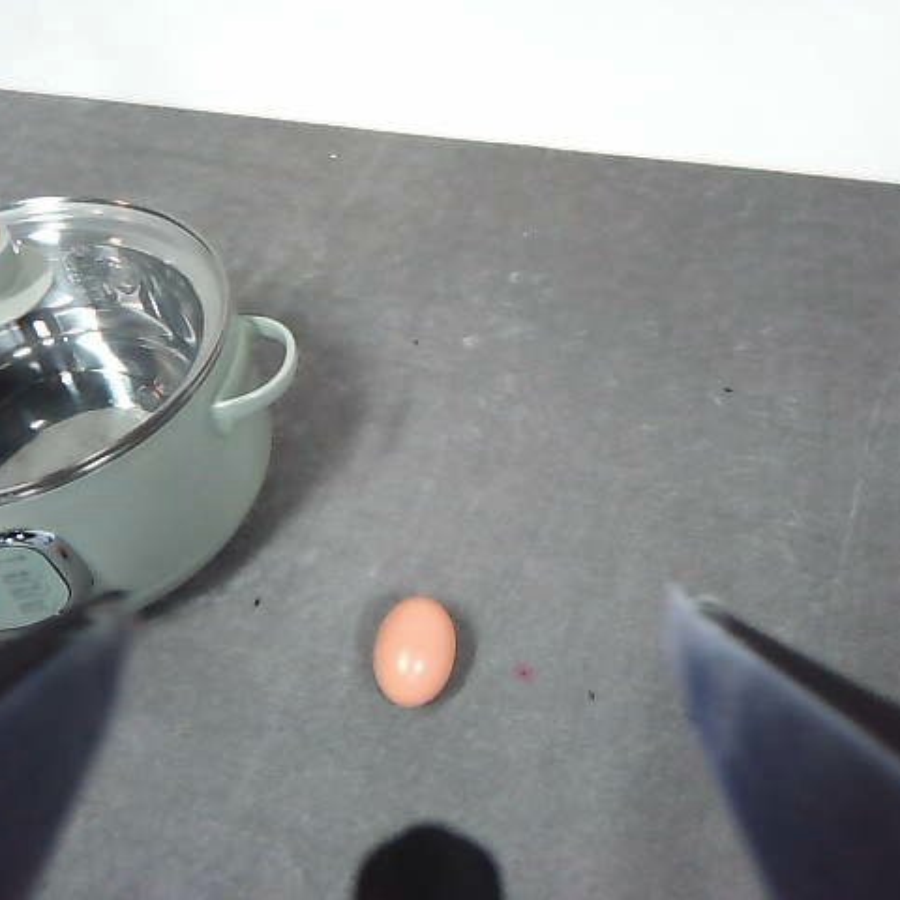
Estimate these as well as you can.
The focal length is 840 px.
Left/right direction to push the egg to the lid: left.
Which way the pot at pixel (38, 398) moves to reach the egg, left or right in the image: right.
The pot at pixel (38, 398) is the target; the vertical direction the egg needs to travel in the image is up.
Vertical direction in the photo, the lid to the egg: down.
